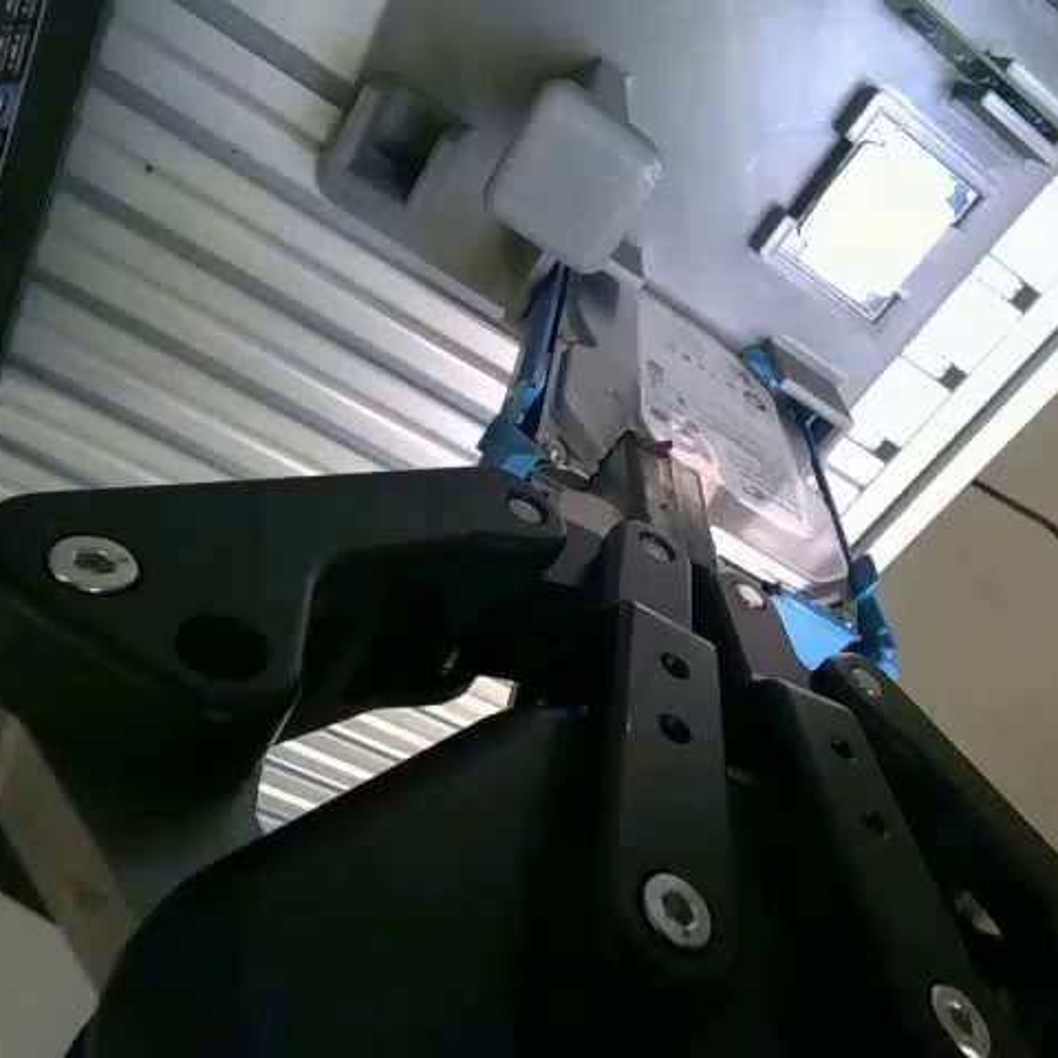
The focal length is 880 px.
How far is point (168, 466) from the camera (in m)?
0.37
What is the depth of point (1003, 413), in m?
0.36
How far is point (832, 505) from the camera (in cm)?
27.1
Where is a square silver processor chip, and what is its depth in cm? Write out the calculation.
Pixel: (871, 225)
Opposite edges: (828, 183), (922, 261)
Size in pixels = √((922 - 828)² + (261 - 183)²) = 122 px
Real size ≈ 4.3 cm
Distance = focal length × real size / size in pixels = 880 × 4.3 / 122 = 31.0 cm
